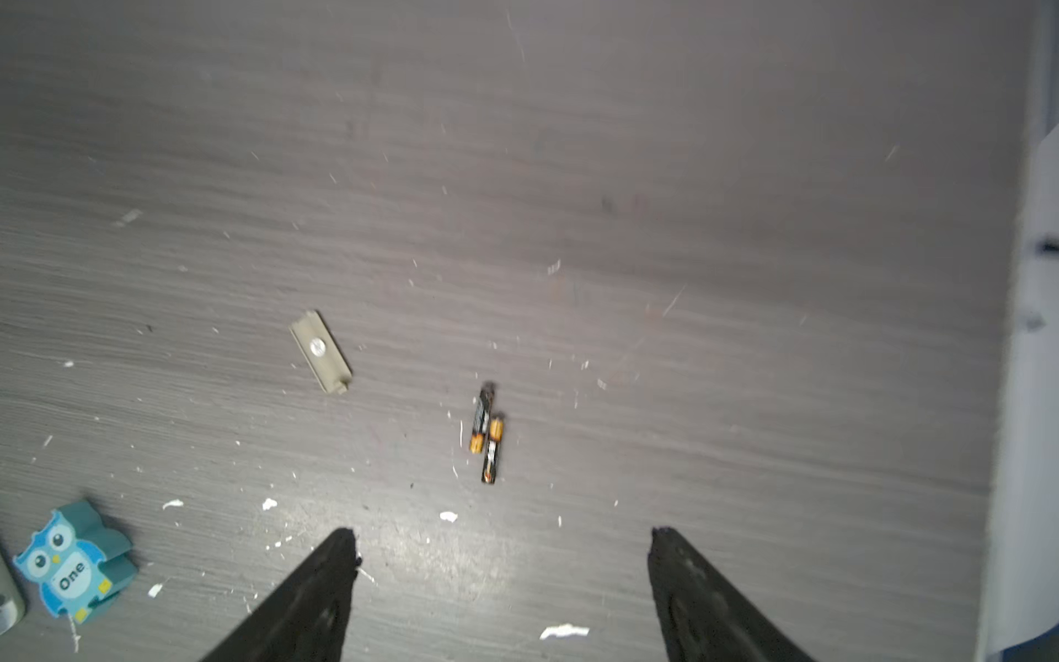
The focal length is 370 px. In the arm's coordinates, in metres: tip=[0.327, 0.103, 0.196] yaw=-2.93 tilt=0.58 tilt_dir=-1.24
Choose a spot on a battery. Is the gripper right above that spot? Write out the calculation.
Battery: at (498, 419)
Spot straight below the gripper: (521, 435)
Offset right in the image ≈ -0.017 m
Offset up in the image ≈ 0.012 m
Image right, in the arm's axes = (cos(yaw), sin(yaw)) = (cos(-2.93), sin(-2.93)) = (-0.978, -0.210)
Image up, in the arm's axes = (-sin(yaw), cos(yaw)) = (0.210, -0.978)
Move = offset right × image right + offset up × image up = -0.017 × (-0.978, -0.210) + 0.012 × (0.210, -0.978) = (0.019, -0.008) m
Goal = tip + move = (0.327, 0.103) + (0.019, -0.008) = (0.346, 0.095) m
Length of the move = √(0.019² + (-0.008)²) = 0.021 m
Lined up (within 0.02 m)? 0.021 ≥ 0.02, so no
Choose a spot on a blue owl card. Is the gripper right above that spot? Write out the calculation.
Blue owl card: at (75, 559)
Spot straight below the gripper: (521, 435)
Offset right in the image ≈ -0.321 m
Offset up in the image ≈ -0.082 m
Image right, in the arm's axes = (cos(yaw), sin(yaw)) = (cos(-2.93), sin(-2.93)) = (-0.978, -0.210)
Image up, in the arm's axes = (-sin(yaw), cos(yaw)) = (0.210, -0.978)
Move = offset right × image right + offset up × image up = -0.321 × (-0.978, -0.210) + (-0.082) × (0.210, -0.978) = (0.297, 0.148) m
Goal = tip + move = (0.327, 0.103) + (0.297, 0.148) = (0.624, 0.251) m
Length of the move = √(0.297² + 0.148²) = 0.332 m
Lined up (within 0.02 m)? 0.332 ≥ 0.02, so no
